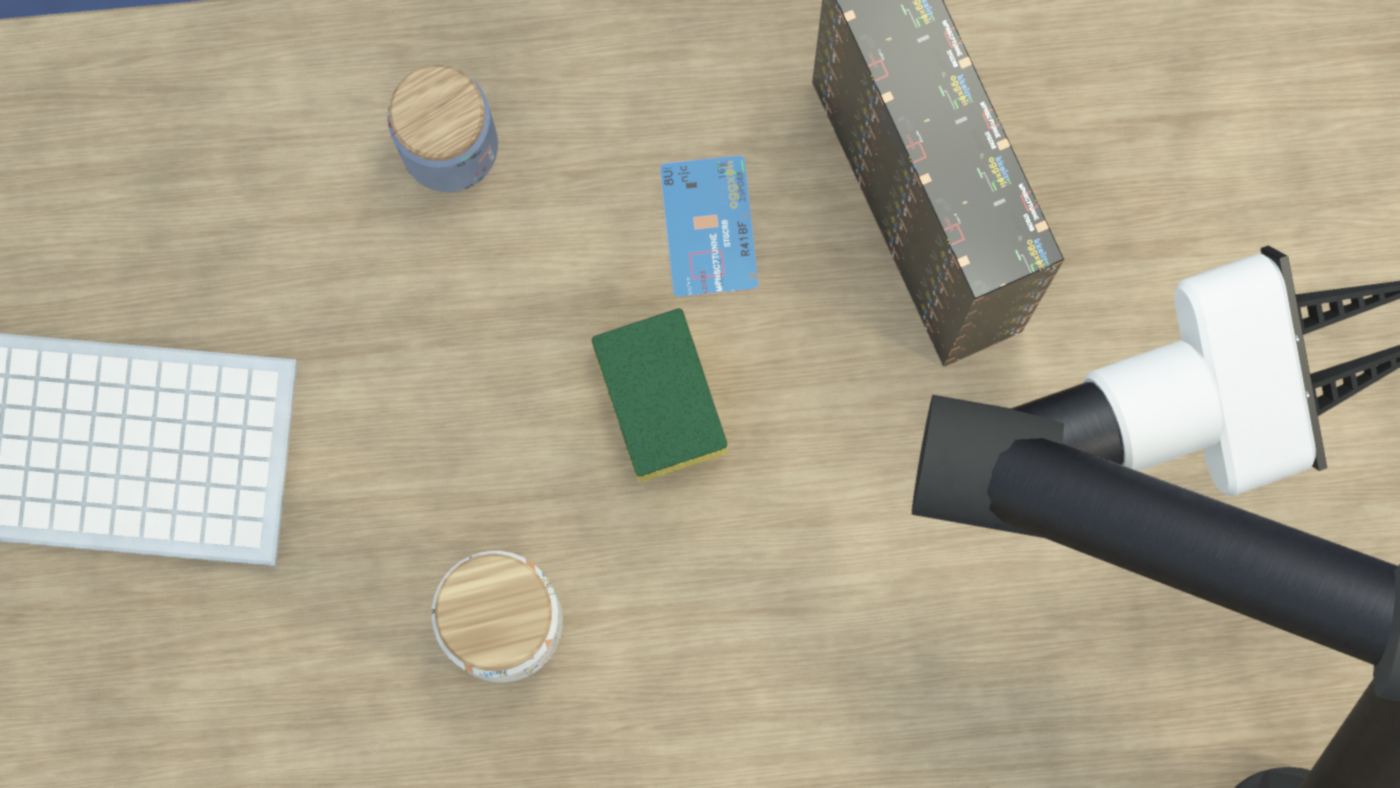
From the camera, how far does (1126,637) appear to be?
2.305 m

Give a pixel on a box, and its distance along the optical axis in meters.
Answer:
(935, 169), 2.051 meters

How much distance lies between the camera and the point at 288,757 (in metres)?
2.299

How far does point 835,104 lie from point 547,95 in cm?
19.5

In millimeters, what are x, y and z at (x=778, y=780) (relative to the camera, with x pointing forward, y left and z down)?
(2295, -49, 241)

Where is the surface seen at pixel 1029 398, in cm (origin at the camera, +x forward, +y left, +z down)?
(232.4, -20.8, 0.3)

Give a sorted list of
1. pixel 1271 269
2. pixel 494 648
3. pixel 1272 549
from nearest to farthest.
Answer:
pixel 1272 549, pixel 1271 269, pixel 494 648

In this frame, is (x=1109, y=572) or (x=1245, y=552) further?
(x=1109, y=572)

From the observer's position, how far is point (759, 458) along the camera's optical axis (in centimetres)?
232.0

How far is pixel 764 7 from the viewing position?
2.356 meters

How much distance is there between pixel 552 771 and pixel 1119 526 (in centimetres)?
51.3

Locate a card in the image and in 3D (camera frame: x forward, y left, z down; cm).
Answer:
(709, 226), at (233.8, -0.6, -10.6)

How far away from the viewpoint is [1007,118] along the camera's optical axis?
2346 millimetres

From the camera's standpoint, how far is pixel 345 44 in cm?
235.4

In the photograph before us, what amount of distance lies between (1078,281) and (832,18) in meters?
0.310

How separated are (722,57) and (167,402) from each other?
16.30 inches

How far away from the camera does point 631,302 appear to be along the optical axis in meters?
2.333

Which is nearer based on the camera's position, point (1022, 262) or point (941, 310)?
point (1022, 262)

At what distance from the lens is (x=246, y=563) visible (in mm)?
2310
